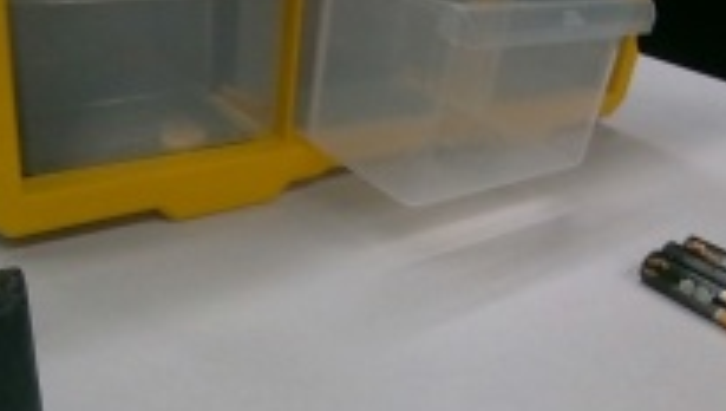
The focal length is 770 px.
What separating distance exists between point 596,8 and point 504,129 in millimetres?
57

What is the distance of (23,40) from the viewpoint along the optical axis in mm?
259

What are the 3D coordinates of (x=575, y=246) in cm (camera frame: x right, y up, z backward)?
(9.4, -1.9, -34.8)

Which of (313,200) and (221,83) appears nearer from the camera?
(221,83)

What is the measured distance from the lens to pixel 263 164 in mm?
333

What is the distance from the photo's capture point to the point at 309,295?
0.924 ft

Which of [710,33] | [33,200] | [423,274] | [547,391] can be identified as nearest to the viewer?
[547,391]

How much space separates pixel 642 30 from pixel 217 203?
192 millimetres

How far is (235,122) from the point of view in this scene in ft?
1.10

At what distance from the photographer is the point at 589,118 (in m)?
0.35

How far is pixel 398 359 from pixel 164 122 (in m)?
0.14

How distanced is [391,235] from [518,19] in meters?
0.10

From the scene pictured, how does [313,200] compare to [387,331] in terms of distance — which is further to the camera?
[313,200]

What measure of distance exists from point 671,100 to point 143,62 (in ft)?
1.40

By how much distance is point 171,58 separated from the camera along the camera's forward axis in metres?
0.30

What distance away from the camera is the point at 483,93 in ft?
0.97

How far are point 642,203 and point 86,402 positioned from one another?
0.30m

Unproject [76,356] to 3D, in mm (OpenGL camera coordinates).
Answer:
(-89, -47, -232)

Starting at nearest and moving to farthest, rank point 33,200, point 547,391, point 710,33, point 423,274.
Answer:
point 547,391 → point 33,200 → point 423,274 → point 710,33

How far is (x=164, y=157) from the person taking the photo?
0.31m

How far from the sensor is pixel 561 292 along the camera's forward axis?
310mm

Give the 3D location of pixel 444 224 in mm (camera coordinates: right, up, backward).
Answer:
(36, -9, -349)

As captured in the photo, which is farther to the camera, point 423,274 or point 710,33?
point 710,33
